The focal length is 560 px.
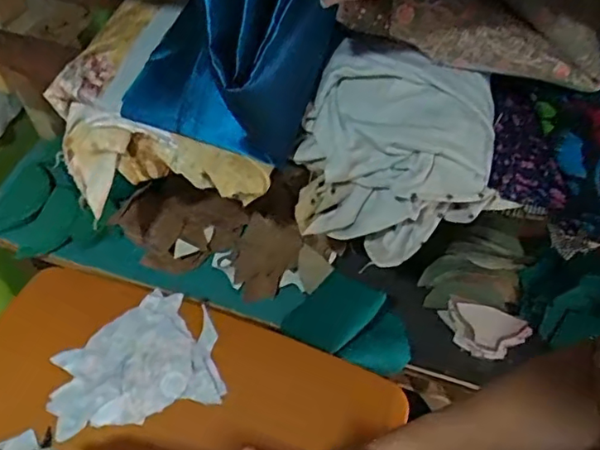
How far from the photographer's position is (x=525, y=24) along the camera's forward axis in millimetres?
503

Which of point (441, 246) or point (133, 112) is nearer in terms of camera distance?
point (133, 112)

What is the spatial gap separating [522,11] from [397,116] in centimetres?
14.1

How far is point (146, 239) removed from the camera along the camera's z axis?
2.639ft

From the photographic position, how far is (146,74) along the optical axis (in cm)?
57.7

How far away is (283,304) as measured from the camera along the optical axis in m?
0.768

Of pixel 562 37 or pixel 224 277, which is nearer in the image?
pixel 562 37

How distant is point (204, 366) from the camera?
607 mm

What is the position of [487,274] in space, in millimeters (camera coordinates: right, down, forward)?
(251, 66, 748)

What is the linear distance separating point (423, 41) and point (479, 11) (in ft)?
0.178

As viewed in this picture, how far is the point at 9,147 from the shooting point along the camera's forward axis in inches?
36.22

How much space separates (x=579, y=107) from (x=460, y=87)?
11.1cm

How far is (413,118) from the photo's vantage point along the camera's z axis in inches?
20.13

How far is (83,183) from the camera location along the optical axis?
0.623 meters

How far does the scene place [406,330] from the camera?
2.490 feet

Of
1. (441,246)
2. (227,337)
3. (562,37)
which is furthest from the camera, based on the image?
(441,246)

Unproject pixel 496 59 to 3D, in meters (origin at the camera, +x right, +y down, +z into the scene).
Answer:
(0.181, -0.153, 0.518)

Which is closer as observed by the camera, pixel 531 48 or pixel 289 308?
pixel 531 48

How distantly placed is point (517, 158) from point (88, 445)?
512 mm

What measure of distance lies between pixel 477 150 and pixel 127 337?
1.380ft

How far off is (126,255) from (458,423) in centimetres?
58.5

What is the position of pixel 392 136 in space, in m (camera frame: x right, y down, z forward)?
(0.084, -0.081, 0.510)

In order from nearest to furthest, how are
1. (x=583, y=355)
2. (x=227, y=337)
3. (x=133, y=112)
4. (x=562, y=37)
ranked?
(x=583, y=355) < (x=562, y=37) < (x=133, y=112) < (x=227, y=337)
